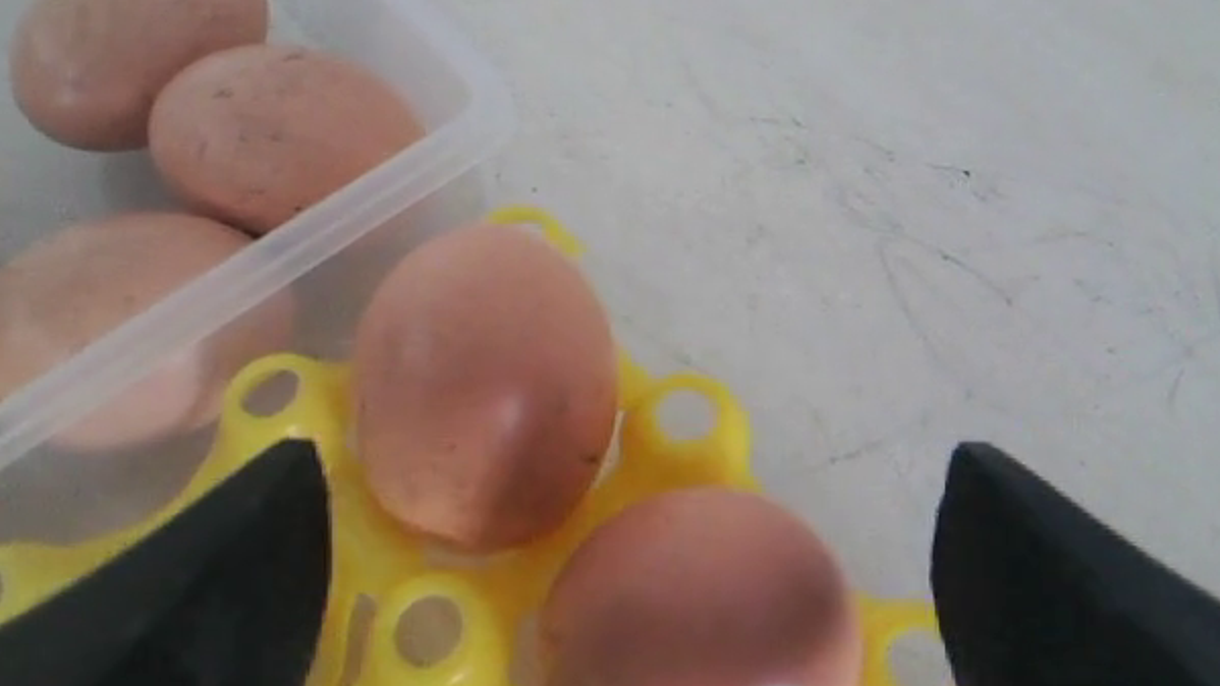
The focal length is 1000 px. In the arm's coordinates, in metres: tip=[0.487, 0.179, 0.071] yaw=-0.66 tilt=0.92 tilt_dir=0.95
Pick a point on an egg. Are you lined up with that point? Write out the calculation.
Egg: at (699, 632)
Where the gripper would land, going straight down: (642, 531)
Offset right in the image ≈ 0.007 m
Offset up in the image ≈ -0.012 m
Image right, in the arm's axes = (cos(yaw), sin(yaw)) = (cos(-0.66), sin(-0.66)) = (0.790, -0.613)
Image up, in the arm's axes = (-sin(yaw), cos(yaw)) = (0.613, 0.790)
Move = offset right · image right + offset up · image up = 0.007 · (0.790, -0.613) + (-0.012) · (0.613, 0.790) = (-0.002, -0.014) m
New position = tip + move = (0.487, 0.179) + (-0.002, -0.014) = (0.485, 0.165) m
Distance to move = √((-0.002)² + (-0.014)²) = 0.014 m
Lined up (within 0.02 m)? 0.014 < 0.02, so yes
